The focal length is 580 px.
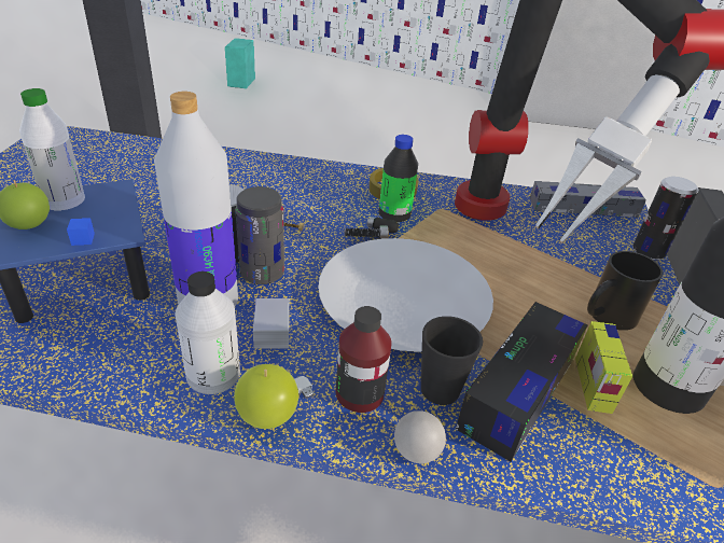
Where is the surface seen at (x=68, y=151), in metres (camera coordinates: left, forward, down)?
(0.410, 0.783, -0.168)

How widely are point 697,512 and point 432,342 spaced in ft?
1.079

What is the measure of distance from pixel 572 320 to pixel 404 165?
37.9 cm

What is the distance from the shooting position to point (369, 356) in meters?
0.650

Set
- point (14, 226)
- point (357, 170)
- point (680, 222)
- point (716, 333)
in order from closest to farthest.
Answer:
point (716, 333)
point (14, 226)
point (680, 222)
point (357, 170)

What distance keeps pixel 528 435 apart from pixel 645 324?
30.1 cm

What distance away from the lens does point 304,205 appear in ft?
3.505

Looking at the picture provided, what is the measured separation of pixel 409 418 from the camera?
0.641 m

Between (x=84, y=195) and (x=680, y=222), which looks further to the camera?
(x=680, y=222)

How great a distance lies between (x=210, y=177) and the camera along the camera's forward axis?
2.243ft

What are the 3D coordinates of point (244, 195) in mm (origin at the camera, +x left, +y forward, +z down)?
(169, 819, -109)

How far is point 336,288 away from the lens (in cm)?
86.7

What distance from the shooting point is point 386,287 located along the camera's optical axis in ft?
2.928

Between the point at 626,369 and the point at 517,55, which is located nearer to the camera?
the point at 626,369

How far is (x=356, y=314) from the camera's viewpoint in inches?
25.52

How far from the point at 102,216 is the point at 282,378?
0.381 metres

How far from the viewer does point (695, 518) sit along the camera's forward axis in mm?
636

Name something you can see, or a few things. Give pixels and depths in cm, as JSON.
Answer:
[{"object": "bottle", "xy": [208, 336], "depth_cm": 64.9}, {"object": "jar", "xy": [260, 235], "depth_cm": 81.8}, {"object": "box", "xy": [519, 380], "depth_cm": 67.7}, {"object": "plate", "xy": [404, 288], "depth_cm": 89.4}]
